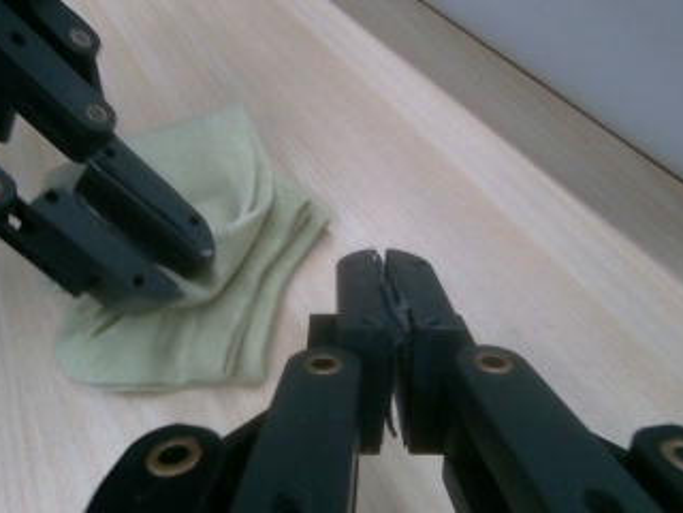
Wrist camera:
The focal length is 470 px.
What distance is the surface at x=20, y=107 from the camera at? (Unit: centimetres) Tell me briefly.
Relative to the camera, the surface at x=20, y=107 sits at a depth of 12.4 centimetres.
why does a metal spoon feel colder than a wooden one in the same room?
metal conducts heat away from your hand faster than wood does.
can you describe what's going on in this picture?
two black robot grippers are seen up close. the one on the left is gripping a folded, light green cloth, while the one in front has its fingers closed together with nothing obvious in them.
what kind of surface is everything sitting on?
it's a light surface with a wood grain look.
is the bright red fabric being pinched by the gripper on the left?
the fabric being pinched there is actually pale green, not bright red.
